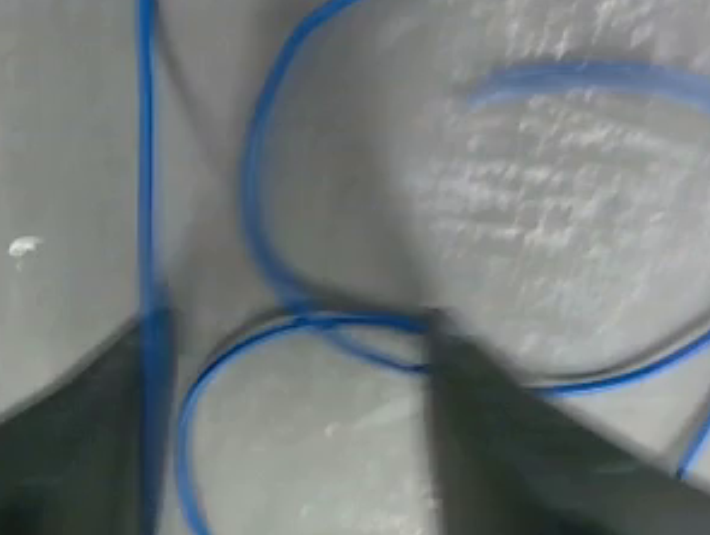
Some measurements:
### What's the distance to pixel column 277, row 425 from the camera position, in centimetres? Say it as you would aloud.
Sixteen centimetres.

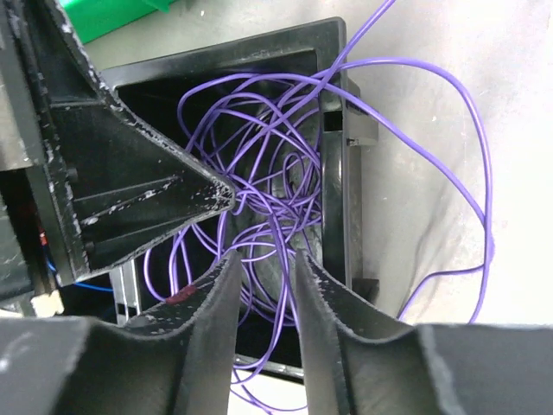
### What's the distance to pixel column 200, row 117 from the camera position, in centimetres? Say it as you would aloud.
Twenty centimetres.

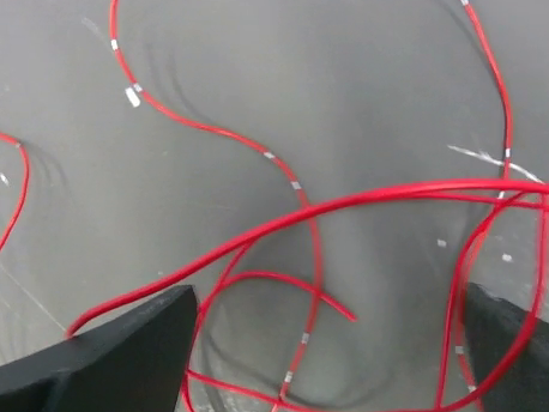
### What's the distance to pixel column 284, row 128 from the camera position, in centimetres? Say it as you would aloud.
Sixteen centimetres.

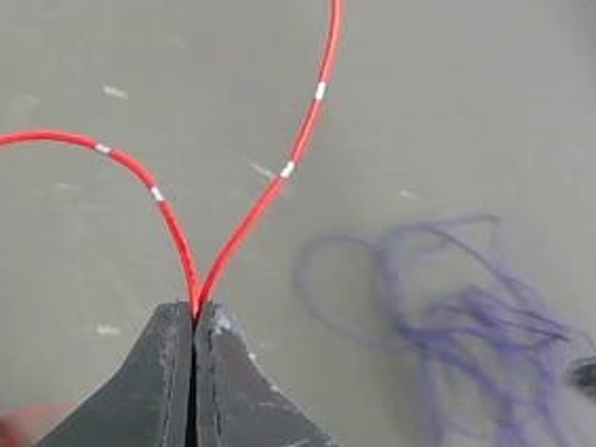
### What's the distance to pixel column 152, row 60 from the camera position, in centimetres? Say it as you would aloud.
Sixty-five centimetres.

